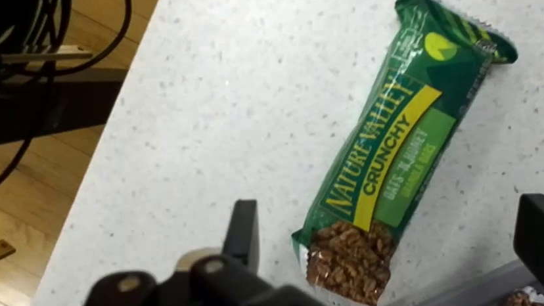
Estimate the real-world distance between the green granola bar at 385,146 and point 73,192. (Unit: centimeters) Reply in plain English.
Between the green granola bar at 385,146 and point 73,192, the distance is 114.8 centimeters.
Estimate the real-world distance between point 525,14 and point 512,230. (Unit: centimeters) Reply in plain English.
Between point 525,14 and point 512,230, the distance is 9.9 centimeters.
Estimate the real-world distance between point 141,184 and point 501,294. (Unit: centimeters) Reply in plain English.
Between point 141,184 and point 501,294, the distance is 17.8 centimeters.
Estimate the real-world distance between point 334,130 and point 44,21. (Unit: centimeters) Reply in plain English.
Between point 334,130 and point 44,21, the distance is 34.0 centimeters.
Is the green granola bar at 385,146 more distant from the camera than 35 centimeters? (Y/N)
N.
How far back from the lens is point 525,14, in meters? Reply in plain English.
Point 525,14 has a depth from the camera of 0.206 meters.
